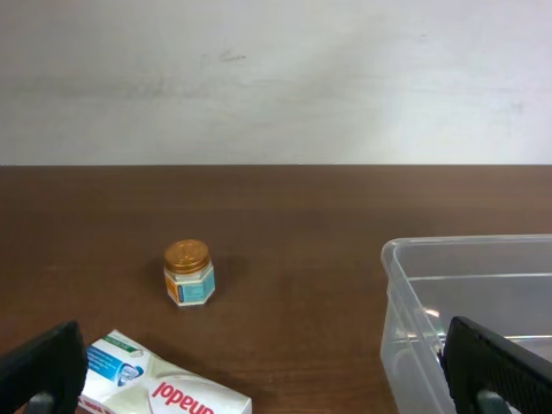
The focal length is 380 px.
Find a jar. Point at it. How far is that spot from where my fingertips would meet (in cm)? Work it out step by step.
Where the fingertips would meet: pixel (264, 340), depth ~ 9.5 cm
Jar: pixel (189, 266), depth ~ 32.4 cm
Ahead = object depth - fingertip depth = 32.4 - 9.5 = 22.9 cm
Right of the fingertips ~ -6.7 cm
Down from the fingertips ~ 1.7 cm
Distance = sqrt(ahead**2 + right**2 + down**2) = sqrt(22.9**2 + (-6.7)**2 + 1.7**2) = 23.9 cm
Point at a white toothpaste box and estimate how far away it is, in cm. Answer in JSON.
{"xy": [137, 384], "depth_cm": 23.9}
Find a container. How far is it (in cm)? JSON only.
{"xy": [544, 286], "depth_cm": 28.9}
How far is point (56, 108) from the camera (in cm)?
58.4
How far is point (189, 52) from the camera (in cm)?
54.7
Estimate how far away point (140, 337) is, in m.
0.314
